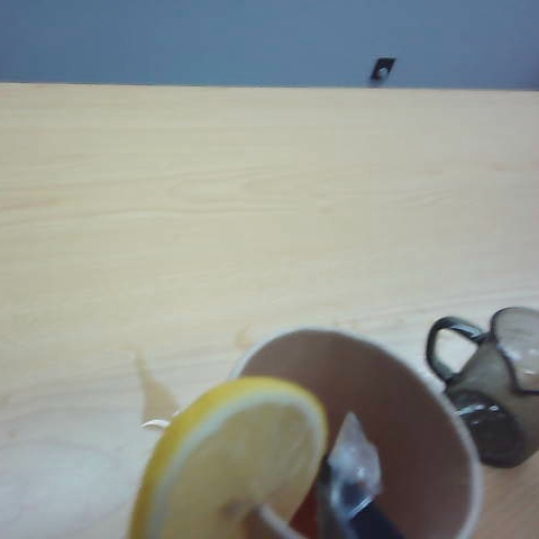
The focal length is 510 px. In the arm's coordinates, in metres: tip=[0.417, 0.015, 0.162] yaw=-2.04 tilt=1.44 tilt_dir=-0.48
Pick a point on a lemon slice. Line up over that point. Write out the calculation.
Lemon slice: at (230, 460)
Going straight down, the gripper lands at: (145, 525)
Gap right in the picture ≈ 0.018 m
Gap up in the picture ≈ 0.015 m
Picture right, in the arm's axes = (cos(yaw), sin(yaw)) = (cos(-2.04), sin(-2.04)) = (-0.452, -0.892)
Picture up, in the arm's axes = (-sin(yaw), cos(yaw)) = (0.892, -0.452)
Move = gap right × picture right + gap up × picture up = 0.018 × (-0.452, -0.892) + 0.015 × (0.892, -0.452) = (0.005, -0.023) m
Target = tip + move = (0.417, 0.015) + (0.005, -0.023) = (0.422, -0.008) m
Distance to move = √(0.005² + (-0.023)²) = 0.024 m
Lined up already (within 0.02 m)? 0.024 ≥ 0.02, so no
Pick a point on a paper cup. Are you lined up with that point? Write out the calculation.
Paper cup: at (416, 439)
Going straight down, the gripper lands at: (145, 525)
Gap right in the picture ≈ 0.084 m
Gap up in the picture ≈ 0.047 m
Picture right, in the arm's axes = (cos(yaw), sin(yaw)) = (cos(-2.04), sin(-2.04)) = (-0.452, -0.892)
Picture up, in the arm's axes = (-sin(yaw), cos(yaw)) = (0.892, -0.452)
Move = gap right × picture right + gap up × picture up = 0.084 × (-0.452, -0.892) + 0.047 × (0.892, -0.452) = (0.004, -0.096) m
Target = tip + move = (0.417, 0.015) + (0.004, -0.096) = (0.421, -0.081) m
Distance to move = √(0.004² + (-0.096)²) = 0.096 m
Lined up (within 0.02 m)? 0.096 ≥ 0.02, so no
